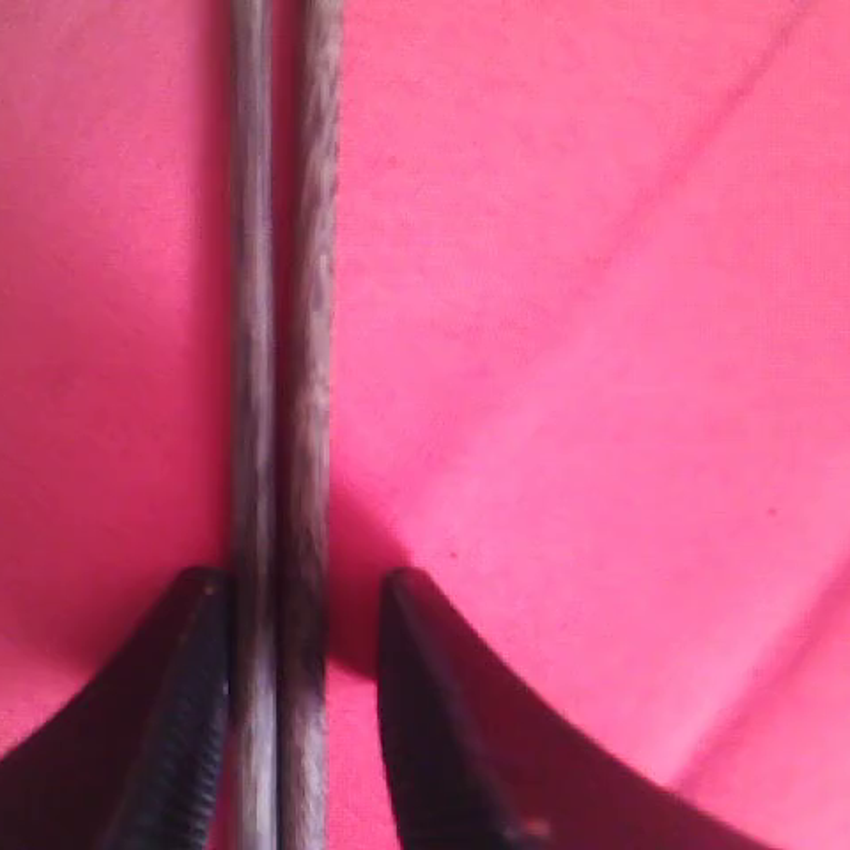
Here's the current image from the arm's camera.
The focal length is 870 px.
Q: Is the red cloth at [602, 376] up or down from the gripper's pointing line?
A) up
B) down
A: A
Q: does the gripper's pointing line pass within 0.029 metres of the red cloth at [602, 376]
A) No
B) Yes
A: A
